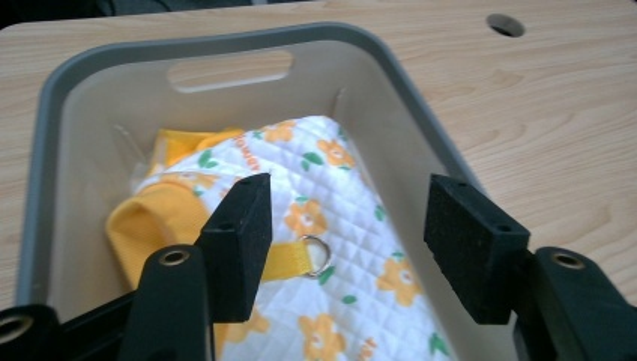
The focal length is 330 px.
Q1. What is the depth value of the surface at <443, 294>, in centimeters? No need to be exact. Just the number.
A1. 20

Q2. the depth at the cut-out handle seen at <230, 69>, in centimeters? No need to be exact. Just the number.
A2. 23

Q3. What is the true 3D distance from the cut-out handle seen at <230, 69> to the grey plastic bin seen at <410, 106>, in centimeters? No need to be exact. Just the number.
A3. 13

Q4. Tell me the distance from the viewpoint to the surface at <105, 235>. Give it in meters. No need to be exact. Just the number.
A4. 0.18

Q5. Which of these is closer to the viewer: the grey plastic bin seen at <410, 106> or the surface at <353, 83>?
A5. grey plastic bin seen at <410, 106>

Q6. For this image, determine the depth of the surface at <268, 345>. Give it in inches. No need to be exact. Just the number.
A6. 7

